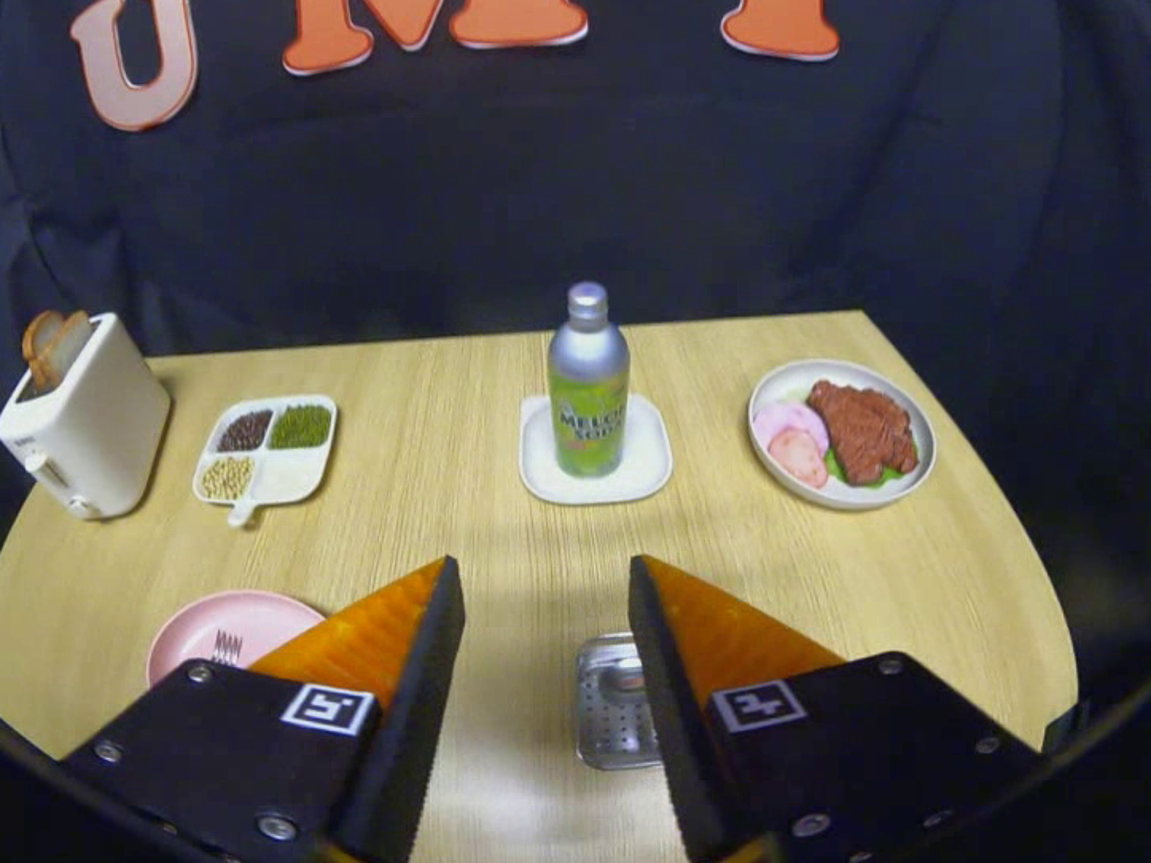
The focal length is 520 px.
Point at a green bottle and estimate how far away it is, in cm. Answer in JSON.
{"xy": [588, 386], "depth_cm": 37.4}
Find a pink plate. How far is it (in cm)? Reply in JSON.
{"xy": [234, 618], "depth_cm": 31.9}
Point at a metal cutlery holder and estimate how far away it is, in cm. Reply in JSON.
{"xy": [610, 701], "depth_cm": 26.0}
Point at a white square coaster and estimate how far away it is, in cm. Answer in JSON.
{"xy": [648, 467], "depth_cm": 46.3}
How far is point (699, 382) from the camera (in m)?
0.562
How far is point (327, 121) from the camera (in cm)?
54.2
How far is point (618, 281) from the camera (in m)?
0.697
